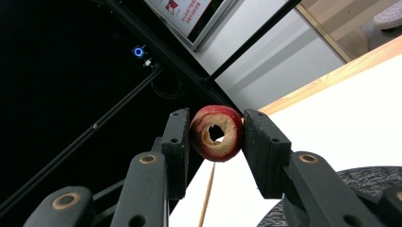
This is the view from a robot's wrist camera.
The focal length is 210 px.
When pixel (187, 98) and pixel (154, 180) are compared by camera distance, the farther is pixel (187, 98).
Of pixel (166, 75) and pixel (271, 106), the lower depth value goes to pixel (271, 106).
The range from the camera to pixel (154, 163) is 6.7 cm.
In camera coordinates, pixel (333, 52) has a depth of 125.0 cm.
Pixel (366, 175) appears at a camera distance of 16.3 cm.
